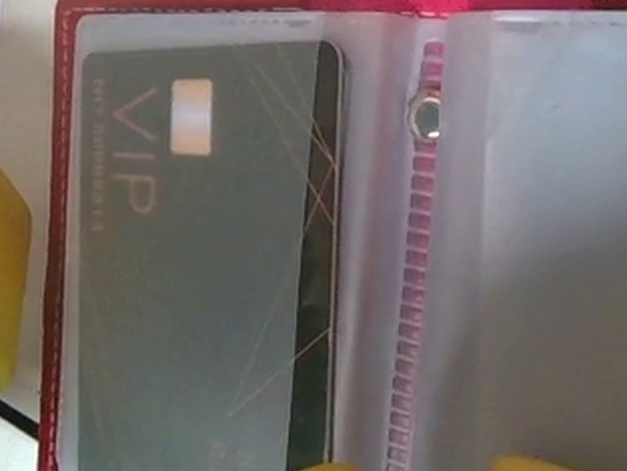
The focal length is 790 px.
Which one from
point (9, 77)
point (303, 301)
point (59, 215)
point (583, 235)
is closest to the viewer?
point (583, 235)

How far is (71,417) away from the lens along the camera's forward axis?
5.88 inches

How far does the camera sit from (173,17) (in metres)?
0.127

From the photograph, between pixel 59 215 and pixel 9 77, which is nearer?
pixel 59 215

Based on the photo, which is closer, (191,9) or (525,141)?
(525,141)

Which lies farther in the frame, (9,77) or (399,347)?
(9,77)

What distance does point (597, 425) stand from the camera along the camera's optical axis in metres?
0.088

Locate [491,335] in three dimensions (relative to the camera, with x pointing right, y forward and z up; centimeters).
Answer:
(2.2, 9.6, -1.2)

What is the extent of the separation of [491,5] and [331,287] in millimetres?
43

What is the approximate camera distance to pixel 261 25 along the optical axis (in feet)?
0.377

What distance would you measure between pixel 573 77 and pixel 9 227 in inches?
4.05

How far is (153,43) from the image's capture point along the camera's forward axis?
129 mm

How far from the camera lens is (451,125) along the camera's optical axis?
3.86 inches

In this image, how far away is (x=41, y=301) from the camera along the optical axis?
167 mm

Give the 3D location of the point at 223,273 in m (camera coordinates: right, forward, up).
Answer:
(-0.013, 0.122, -0.006)

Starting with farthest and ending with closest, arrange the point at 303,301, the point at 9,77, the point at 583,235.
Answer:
the point at 9,77 > the point at 303,301 > the point at 583,235

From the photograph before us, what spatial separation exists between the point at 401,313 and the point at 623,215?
0.033 meters

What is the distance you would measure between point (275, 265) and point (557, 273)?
0.138 ft

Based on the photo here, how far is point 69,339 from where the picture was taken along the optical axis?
0.148m

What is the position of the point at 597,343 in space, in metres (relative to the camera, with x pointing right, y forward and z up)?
(0.032, 0.087, -0.012)

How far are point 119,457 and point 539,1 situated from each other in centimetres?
10.2

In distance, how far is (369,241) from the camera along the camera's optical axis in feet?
0.347
